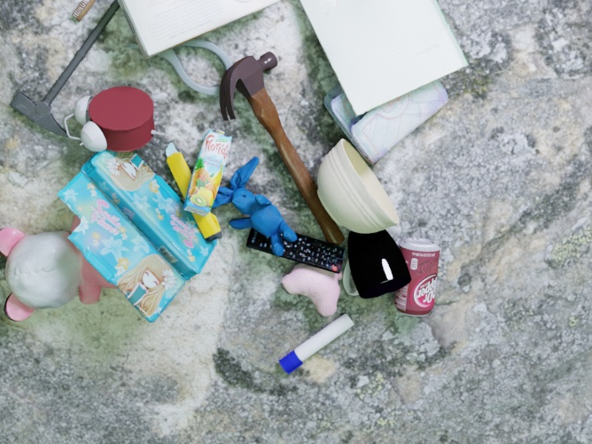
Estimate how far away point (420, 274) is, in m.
1.25
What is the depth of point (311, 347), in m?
1.29
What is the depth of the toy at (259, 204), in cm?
121.4
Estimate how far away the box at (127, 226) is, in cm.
116.4
